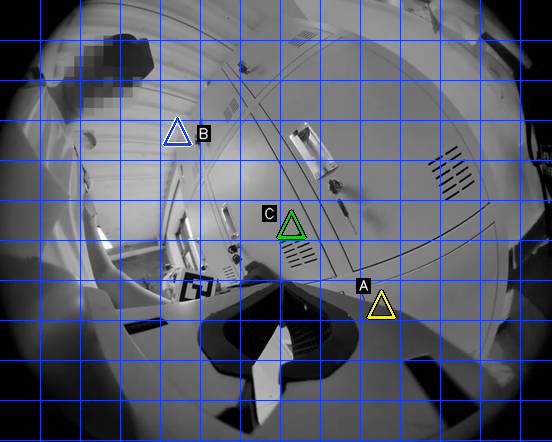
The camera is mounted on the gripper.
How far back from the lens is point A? Around 16 centimetres.
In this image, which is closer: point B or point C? Point C.
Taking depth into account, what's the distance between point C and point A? Around 22 centimetres.
